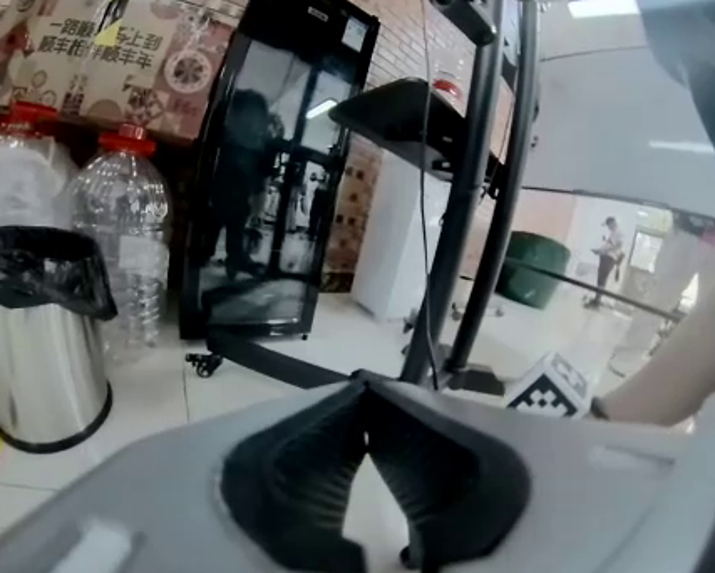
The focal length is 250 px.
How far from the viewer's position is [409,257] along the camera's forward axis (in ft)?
3.292

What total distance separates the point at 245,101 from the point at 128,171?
0.963 ft

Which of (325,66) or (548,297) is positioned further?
(548,297)

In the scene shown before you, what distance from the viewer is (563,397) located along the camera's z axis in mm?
201

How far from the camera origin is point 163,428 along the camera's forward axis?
13.65 inches

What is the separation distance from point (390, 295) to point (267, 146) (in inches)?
28.33

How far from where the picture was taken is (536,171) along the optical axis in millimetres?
1105

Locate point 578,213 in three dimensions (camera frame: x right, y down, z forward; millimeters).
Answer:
(3799, -1144, 3396)

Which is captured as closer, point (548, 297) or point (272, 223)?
point (272, 223)

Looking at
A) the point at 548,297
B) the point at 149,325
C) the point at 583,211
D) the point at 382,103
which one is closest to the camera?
the point at 382,103

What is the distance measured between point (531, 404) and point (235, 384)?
543 mm

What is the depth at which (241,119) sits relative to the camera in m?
0.460

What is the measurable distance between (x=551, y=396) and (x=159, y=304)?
71.5 centimetres

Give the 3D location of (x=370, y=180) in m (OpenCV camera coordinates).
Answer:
(0.070, -0.539, 1.203)

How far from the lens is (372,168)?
1184mm

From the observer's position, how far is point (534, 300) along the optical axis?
2.161 m

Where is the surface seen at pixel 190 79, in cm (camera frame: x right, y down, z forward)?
(-35.5, -42.7, 36.3)

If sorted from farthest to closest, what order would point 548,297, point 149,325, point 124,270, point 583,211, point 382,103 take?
point 583,211 → point 548,297 → point 149,325 → point 124,270 → point 382,103

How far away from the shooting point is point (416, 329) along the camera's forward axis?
0.421 meters

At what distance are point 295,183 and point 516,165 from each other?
1.720 feet

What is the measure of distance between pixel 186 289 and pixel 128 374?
9.08 inches

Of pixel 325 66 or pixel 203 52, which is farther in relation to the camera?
pixel 325 66

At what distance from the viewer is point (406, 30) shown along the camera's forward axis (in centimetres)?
98.1
